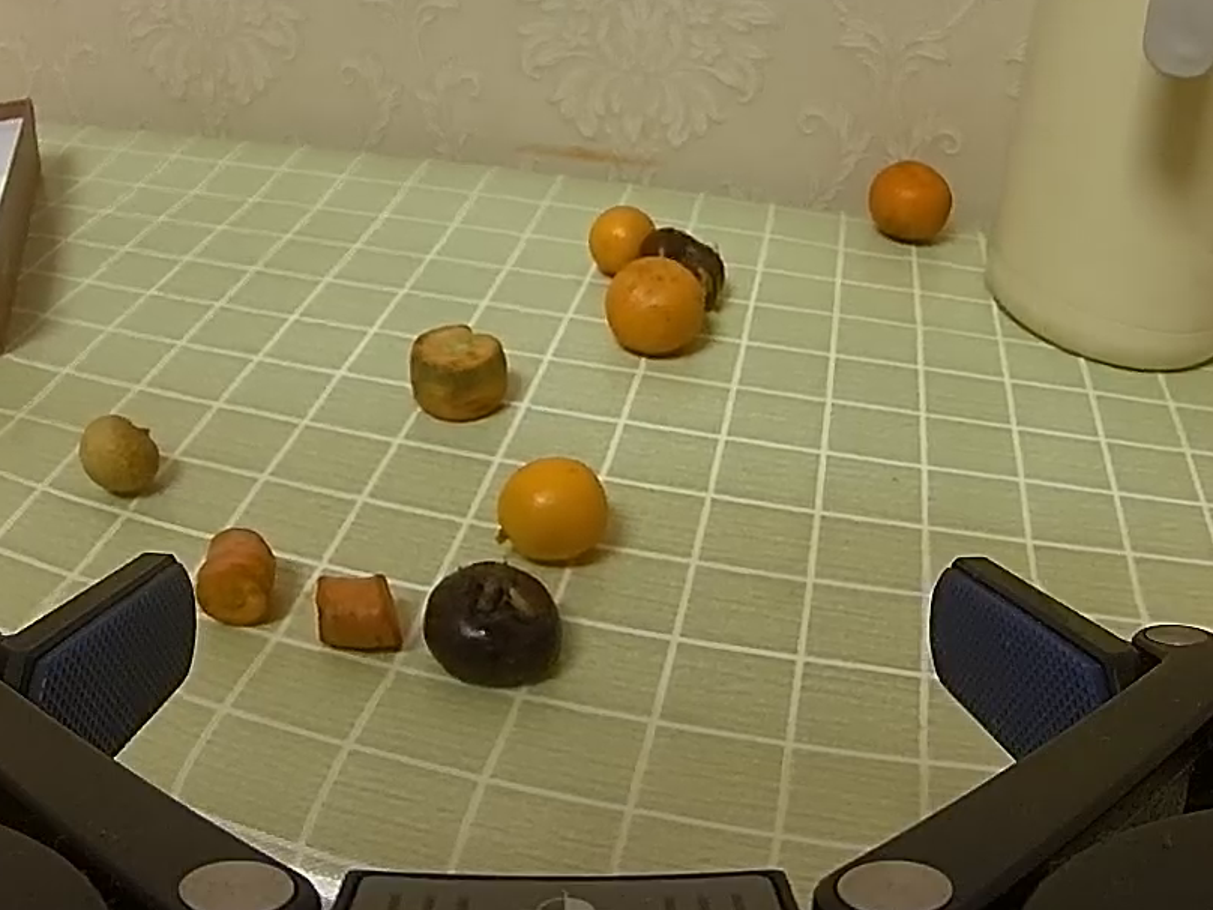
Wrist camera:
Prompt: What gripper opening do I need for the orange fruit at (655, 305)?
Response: 4.0 cm

